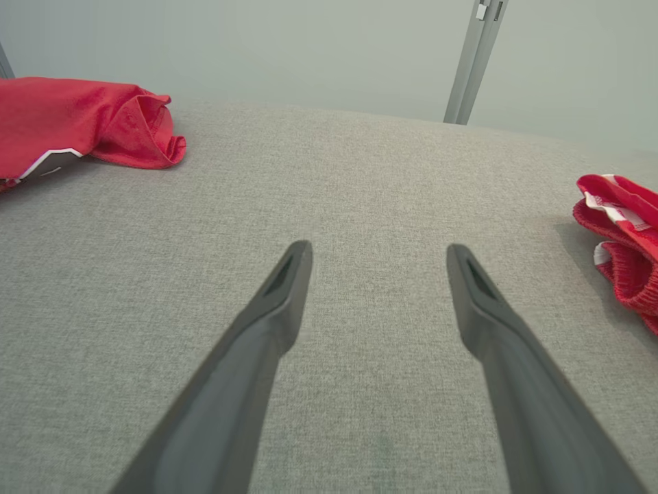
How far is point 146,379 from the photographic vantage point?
174mm

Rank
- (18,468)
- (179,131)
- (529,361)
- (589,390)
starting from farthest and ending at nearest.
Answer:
1. (179,131)
2. (589,390)
3. (18,468)
4. (529,361)

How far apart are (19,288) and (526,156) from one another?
17.89 inches

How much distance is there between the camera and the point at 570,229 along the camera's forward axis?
0.260 metres

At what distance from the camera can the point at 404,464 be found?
0.155 metres

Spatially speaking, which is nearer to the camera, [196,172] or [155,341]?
[155,341]

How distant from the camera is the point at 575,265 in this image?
0.231 meters

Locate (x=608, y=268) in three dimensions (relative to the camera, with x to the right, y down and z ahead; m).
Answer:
(0.207, 0.016, 0.224)

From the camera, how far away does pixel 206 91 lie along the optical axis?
27.91 inches

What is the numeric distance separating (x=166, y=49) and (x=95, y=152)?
1.642 feet

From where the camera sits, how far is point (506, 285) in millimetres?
217

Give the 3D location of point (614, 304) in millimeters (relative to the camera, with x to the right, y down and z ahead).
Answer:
(198, 41, 209)

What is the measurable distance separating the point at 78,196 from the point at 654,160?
663 mm

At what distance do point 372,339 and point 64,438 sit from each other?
15.1cm

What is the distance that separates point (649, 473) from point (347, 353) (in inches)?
6.74

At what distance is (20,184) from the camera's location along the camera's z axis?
0.270m

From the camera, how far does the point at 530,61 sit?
0.631m

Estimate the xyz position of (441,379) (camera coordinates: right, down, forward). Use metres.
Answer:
(0.061, 0.072, 0.177)

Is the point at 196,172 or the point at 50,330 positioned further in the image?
the point at 196,172

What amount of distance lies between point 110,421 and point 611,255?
0.309 meters

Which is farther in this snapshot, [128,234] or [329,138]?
[329,138]

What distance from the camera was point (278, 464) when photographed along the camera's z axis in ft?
0.506

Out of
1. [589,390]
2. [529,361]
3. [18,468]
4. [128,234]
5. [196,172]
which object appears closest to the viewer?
[529,361]
